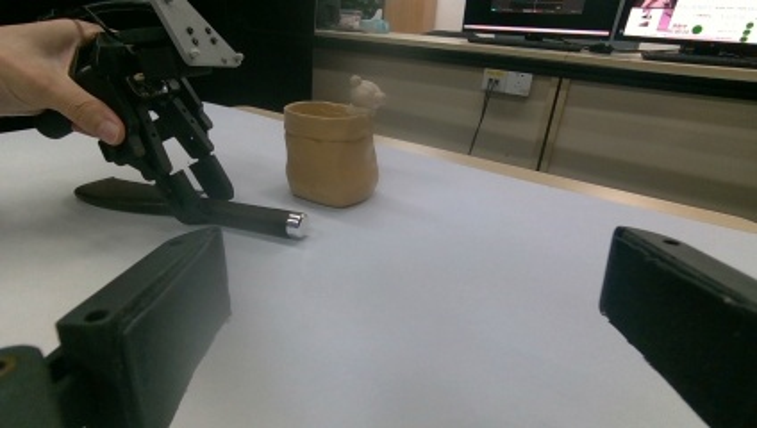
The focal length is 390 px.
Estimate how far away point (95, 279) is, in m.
0.238
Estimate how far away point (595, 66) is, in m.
1.234
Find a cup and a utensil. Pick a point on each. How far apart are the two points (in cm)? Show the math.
Cup: at (329, 156), depth ≈ 31.8 cm
Utensil: at (250, 214), depth ≈ 28.8 cm
Offset across the image ≈ 7.3 cm
Depth offset = 31.8 - 28.8 = 3.0 cm
Distance = √(offset across the image² + depth offset²) = √(7.3² + 3.0²) = 7.9 cm
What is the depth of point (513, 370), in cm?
19.2
